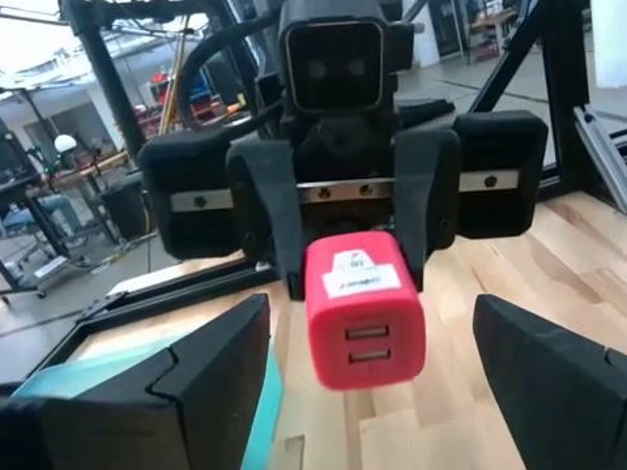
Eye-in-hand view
Guess how far point (x=352, y=333) is from the lens. Round it.
approx. 12 centimetres

Depth reading at point (x=290, y=243)? Round it.
approx. 19 centimetres

is the camera less than 10 centimetres away from point (x=387, y=157)
Return a boolean.
false

How far back from the lens is point (x=332, y=221)? Round it.
approx. 21 centimetres

Please tell me the depth of point (x=55, y=112) as seen from the camera. Round it.
approx. 365 centimetres

